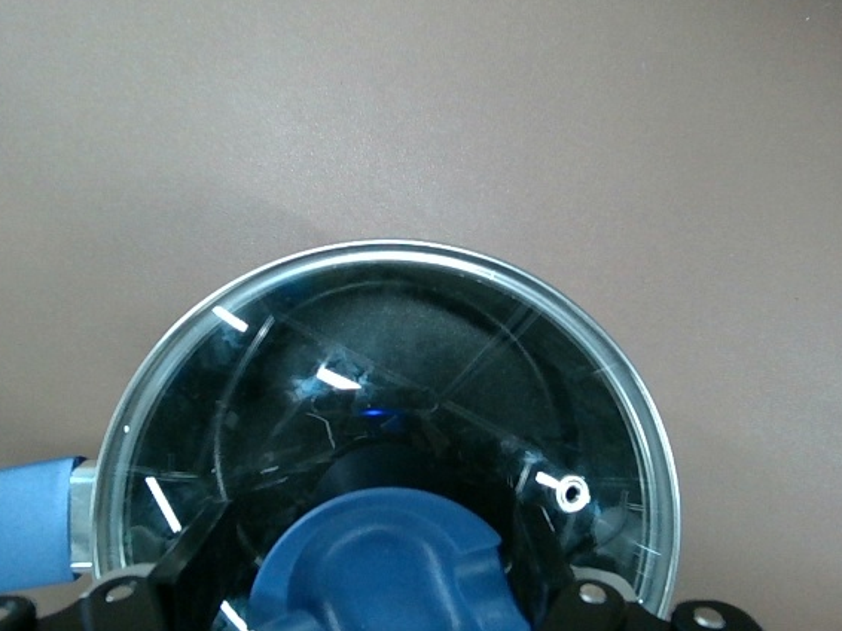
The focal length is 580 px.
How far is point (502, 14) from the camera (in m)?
0.245
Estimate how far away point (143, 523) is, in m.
0.177
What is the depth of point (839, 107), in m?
0.252
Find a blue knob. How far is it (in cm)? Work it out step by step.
Pixel: (384, 575)
Endpoints: (258, 572), (503, 572)
Size in pixels = 503 − 258 = 245 px
True size ≈ 5.5 cm
Depth = focal length × true size ÷ size in pixels = 580 × 5.5 ÷ 245 = 13.0 cm
